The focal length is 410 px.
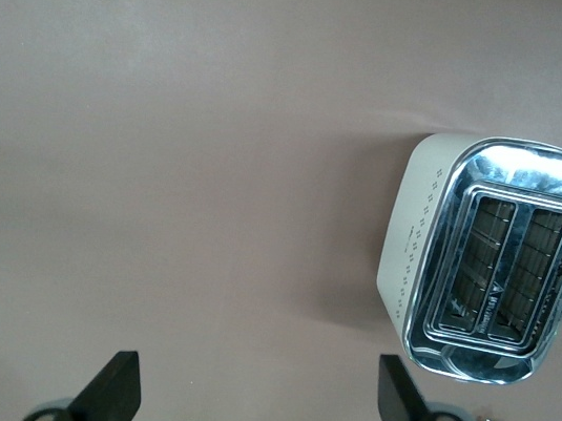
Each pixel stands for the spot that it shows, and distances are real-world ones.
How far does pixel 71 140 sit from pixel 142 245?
173 millimetres

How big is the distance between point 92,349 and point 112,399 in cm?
58.0

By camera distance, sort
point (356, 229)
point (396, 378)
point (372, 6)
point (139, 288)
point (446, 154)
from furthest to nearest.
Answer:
point (139, 288) > point (356, 229) > point (372, 6) > point (446, 154) > point (396, 378)

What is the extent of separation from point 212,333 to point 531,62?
57.5cm

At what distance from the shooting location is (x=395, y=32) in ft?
1.677

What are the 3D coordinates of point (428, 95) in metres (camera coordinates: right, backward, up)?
(0.192, -0.525, 0.151)

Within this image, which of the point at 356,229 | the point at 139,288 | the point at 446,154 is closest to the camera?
the point at 446,154

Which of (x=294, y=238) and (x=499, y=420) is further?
(x=499, y=420)

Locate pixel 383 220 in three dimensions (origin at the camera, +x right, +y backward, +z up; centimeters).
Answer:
(14.3, -56.4, -1.5)

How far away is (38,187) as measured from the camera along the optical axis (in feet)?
1.899

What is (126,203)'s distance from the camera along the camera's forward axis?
57.8cm

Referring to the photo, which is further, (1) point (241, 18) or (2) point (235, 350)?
(2) point (235, 350)

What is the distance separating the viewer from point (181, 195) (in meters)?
0.571

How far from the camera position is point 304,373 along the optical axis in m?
0.623

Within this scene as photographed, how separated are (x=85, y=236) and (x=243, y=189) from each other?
242 millimetres

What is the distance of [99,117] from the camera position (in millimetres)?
553

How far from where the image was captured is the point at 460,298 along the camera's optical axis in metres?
0.428

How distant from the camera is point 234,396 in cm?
63.7

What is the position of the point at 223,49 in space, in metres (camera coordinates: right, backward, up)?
(-0.074, -0.526, 0.207)

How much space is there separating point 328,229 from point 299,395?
0.273 m

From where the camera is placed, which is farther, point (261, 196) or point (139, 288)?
point (139, 288)

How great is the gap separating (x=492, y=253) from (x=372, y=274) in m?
0.209

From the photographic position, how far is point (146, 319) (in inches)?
24.24
